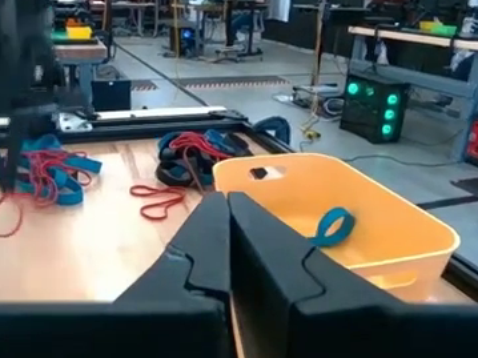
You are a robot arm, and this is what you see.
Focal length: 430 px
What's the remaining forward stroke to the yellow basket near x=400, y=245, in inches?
9.1 inches.
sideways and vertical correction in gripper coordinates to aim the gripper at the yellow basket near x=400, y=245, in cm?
Right 18.6 centimetres and down 16.4 centimetres.
